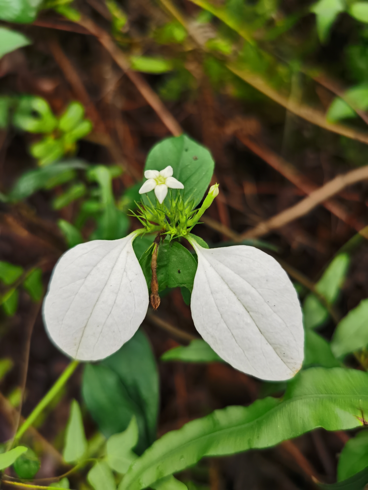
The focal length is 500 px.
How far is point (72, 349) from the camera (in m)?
0.174
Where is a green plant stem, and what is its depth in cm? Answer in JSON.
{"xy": [46, 399], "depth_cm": 22.4}
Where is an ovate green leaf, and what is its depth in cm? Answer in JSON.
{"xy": [183, 165], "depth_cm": 19.7}
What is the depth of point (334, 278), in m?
0.229
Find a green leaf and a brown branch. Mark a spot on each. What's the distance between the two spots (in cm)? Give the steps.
Green leaf: pixel (139, 378), depth ≈ 23.0 cm
Brown branch: pixel (133, 76), depth ≈ 32.0 cm
Difference across the image ≈ 17.1 cm
Depth difference = 32.0 - 23.0 = 9.0 cm
Total distance = √(difference across the image² + depth difference²) = √(17.1² + 9.0²) = 19.3 cm
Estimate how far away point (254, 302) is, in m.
0.167
